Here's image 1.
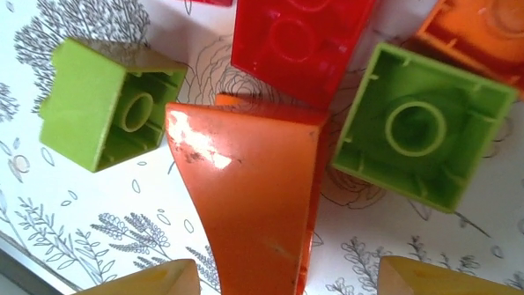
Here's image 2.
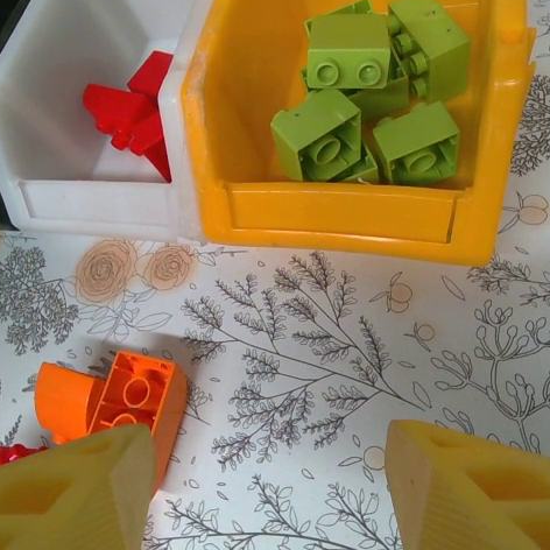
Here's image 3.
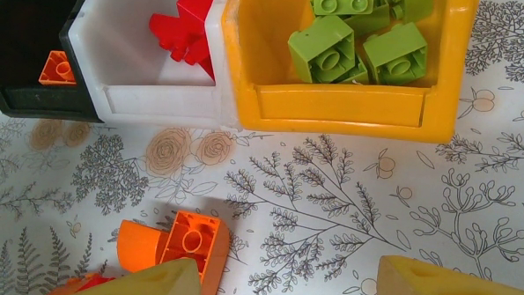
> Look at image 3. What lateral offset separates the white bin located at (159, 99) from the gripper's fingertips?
Left by 8.3 cm.
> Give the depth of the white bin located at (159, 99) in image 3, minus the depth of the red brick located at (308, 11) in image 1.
14.8 cm.
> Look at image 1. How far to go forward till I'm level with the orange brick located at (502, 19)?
Approx. 1.2 cm.
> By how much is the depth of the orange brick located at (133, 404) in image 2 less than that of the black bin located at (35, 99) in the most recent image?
8.6 cm.
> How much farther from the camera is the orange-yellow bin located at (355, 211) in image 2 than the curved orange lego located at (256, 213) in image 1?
9.2 cm.
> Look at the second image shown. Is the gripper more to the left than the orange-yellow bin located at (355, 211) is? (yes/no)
Yes.
